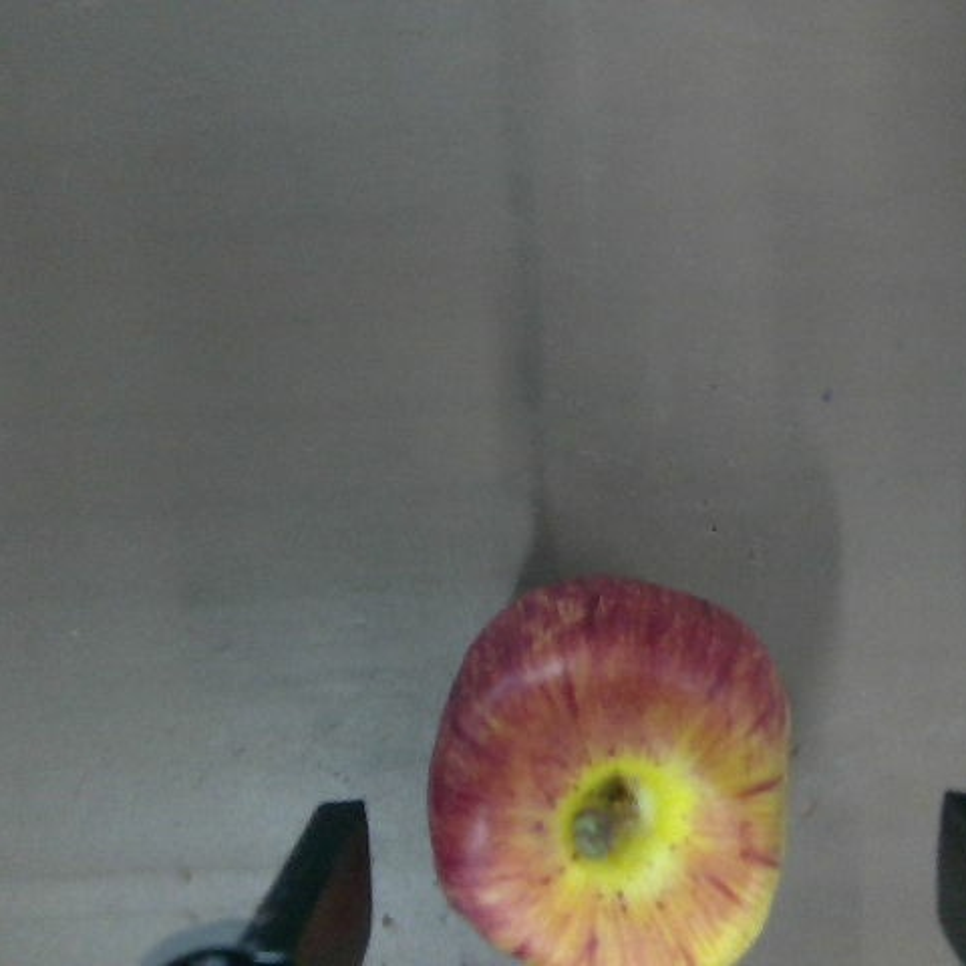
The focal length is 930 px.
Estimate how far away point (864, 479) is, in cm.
20.1
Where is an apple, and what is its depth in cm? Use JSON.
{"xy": [608, 775], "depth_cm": 14.9}
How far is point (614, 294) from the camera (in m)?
0.20
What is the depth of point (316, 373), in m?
0.20
